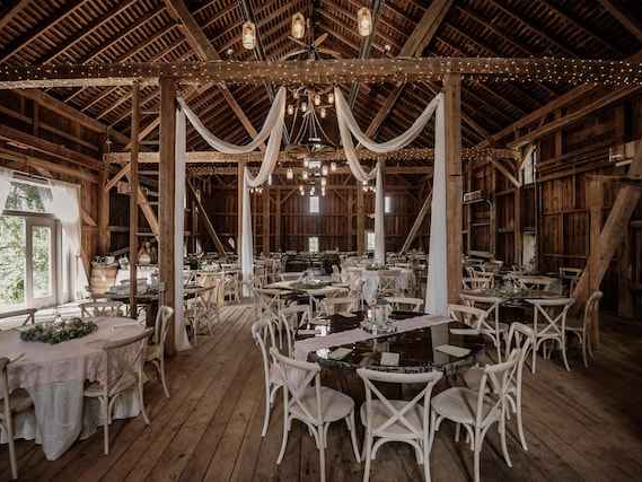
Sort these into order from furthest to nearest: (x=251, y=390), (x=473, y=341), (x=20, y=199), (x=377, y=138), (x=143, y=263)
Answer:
(x=377, y=138), (x=143, y=263), (x=20, y=199), (x=251, y=390), (x=473, y=341)

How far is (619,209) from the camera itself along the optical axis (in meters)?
5.04

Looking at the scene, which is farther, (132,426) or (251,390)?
(251,390)

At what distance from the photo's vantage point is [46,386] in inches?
98.5

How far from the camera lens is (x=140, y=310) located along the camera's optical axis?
7.30 meters

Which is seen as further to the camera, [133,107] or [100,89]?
[100,89]

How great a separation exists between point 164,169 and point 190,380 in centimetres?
272

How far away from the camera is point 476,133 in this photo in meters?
11.3

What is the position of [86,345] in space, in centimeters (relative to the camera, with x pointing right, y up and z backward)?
(-185, -83, -268)

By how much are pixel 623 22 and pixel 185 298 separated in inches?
304

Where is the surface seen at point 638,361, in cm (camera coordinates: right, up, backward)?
(397, -151, -439)

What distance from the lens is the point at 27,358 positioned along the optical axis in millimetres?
2486

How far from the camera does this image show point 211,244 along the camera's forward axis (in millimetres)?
17400

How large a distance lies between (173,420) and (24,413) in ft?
3.69

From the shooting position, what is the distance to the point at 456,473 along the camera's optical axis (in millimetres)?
2381

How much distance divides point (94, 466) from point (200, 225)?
14.8 metres

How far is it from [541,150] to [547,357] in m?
6.33

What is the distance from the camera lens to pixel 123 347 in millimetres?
2832

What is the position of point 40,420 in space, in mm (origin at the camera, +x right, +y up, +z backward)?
(-2095, -1337, -2528)

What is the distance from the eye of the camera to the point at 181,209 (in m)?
4.80

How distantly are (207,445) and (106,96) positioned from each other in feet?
30.0

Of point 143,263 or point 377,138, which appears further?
point 377,138

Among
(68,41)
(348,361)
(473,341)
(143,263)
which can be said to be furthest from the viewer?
(143,263)
